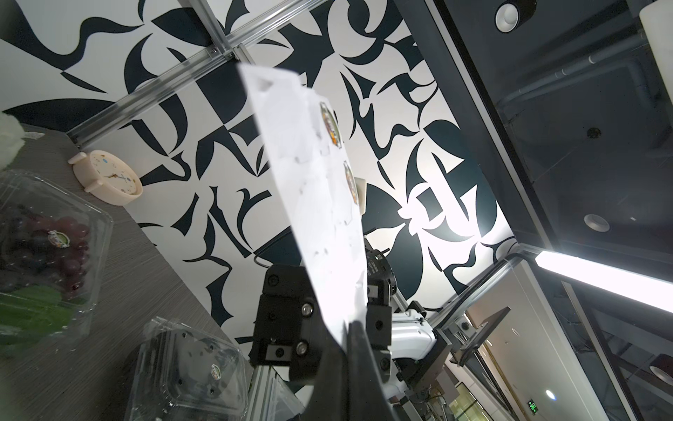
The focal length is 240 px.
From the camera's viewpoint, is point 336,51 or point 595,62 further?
point 595,62

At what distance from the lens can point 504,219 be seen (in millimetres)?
845

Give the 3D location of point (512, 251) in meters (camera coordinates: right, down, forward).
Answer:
(0.608, 0.163, 0.844)

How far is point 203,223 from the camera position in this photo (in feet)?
2.215

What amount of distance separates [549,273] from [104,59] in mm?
1263

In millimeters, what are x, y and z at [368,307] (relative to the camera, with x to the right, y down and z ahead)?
(19, 73, 174)

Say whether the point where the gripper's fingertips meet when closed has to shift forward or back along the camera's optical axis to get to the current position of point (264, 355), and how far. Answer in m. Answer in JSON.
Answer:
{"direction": "forward", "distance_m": 0.064}

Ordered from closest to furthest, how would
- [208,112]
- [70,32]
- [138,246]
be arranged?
[70,32]
[138,246]
[208,112]

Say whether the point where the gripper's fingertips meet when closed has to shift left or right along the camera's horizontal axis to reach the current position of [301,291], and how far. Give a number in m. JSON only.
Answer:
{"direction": "left", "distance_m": 0.028}

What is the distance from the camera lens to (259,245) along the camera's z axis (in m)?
0.705

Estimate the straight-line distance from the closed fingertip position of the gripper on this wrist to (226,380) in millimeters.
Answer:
466

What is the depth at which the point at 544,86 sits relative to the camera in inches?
69.80

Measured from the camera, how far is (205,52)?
64.0 cm

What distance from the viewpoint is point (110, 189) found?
20.49 inches

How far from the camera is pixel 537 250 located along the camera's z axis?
78.3cm

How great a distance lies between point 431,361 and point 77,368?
50.9cm

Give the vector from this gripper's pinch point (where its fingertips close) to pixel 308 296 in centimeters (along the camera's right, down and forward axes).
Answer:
(-2.3, 0.8, 6.0)

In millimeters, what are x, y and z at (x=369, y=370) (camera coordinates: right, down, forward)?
(8, 47, 70)

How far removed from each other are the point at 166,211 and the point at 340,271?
749 millimetres

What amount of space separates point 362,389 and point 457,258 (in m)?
0.863

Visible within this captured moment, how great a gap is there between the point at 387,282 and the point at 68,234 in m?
0.430

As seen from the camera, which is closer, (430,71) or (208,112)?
(208,112)

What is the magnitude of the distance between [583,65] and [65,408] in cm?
244.0

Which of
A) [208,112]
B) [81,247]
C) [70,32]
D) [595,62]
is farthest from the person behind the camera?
[595,62]

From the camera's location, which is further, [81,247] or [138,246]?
[138,246]

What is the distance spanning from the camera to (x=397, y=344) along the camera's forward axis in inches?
13.63

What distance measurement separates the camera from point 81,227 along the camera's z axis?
13.55 inches
